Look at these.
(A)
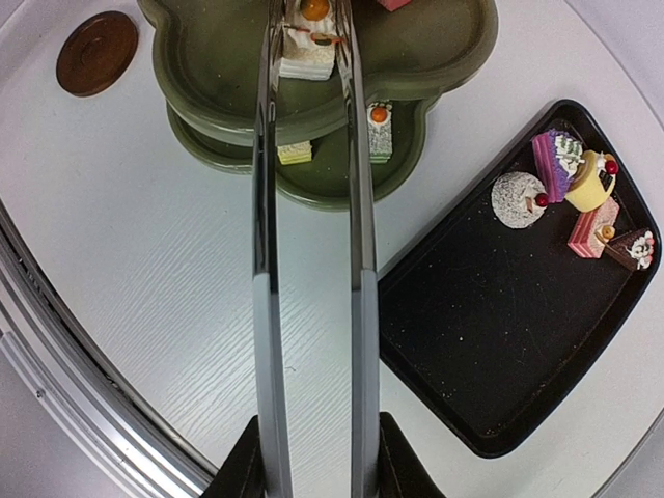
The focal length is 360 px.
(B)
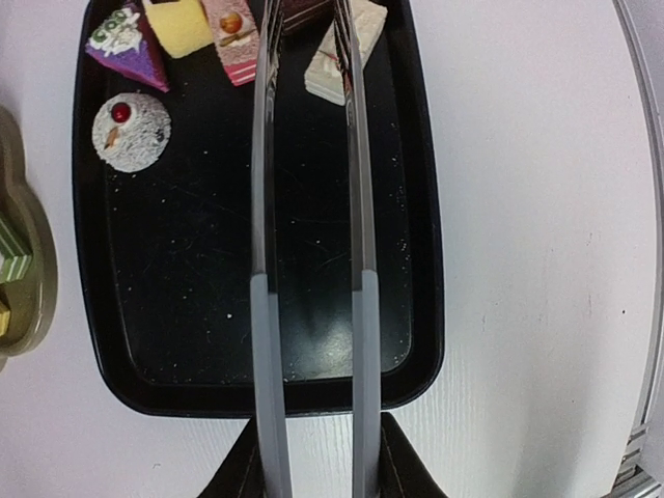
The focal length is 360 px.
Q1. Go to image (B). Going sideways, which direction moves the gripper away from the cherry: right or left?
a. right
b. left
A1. a

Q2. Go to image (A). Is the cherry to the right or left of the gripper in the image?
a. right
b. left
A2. a

